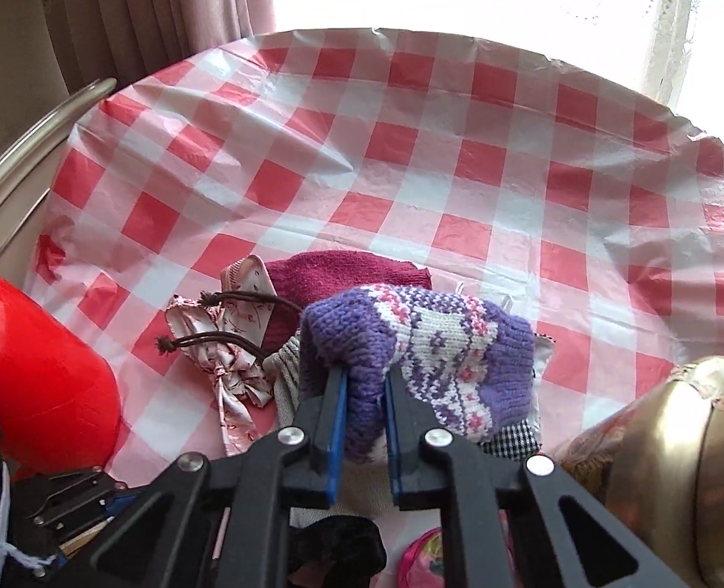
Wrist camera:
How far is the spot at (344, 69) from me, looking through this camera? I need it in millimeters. 390
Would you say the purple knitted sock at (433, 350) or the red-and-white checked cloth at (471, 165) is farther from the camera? red-and-white checked cloth
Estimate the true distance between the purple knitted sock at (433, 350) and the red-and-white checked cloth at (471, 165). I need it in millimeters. 307
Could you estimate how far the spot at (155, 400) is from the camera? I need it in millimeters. 235
